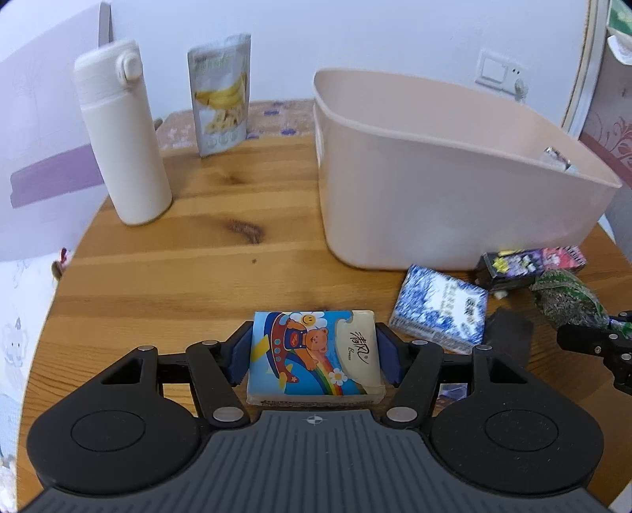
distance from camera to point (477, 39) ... 45 centimeters
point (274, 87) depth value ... 52 centimeters
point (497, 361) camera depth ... 8 centimeters
